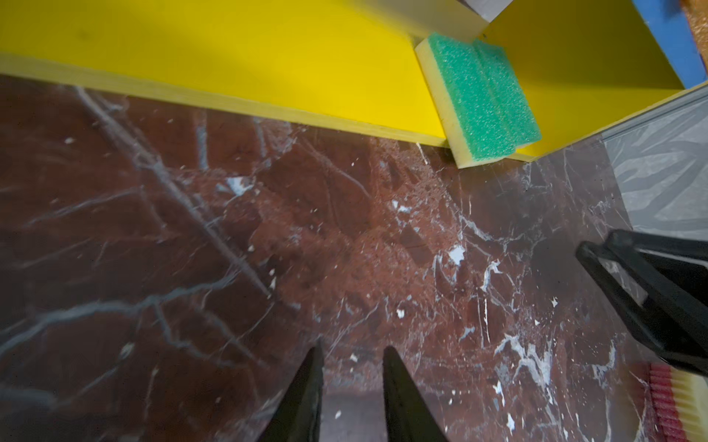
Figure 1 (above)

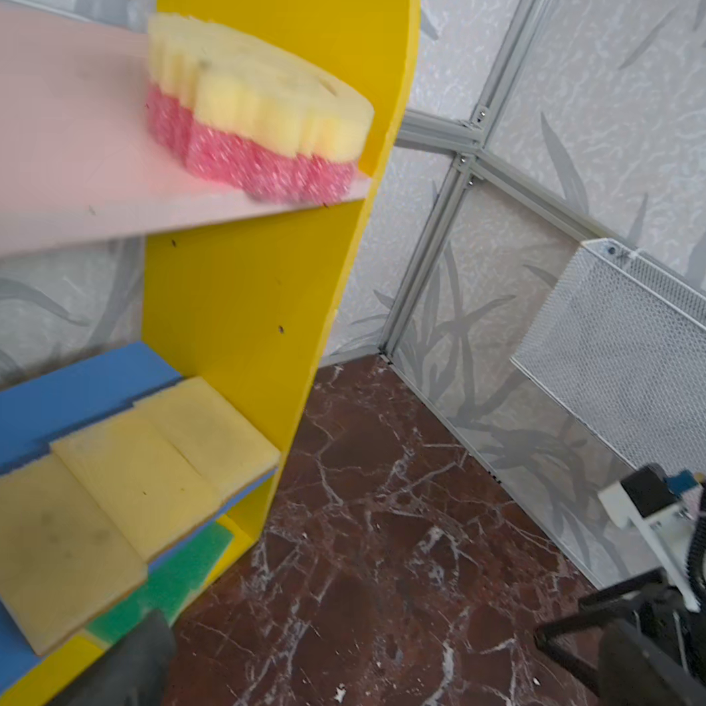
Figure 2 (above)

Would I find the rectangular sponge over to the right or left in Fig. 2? Left
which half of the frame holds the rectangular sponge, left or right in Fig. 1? Right
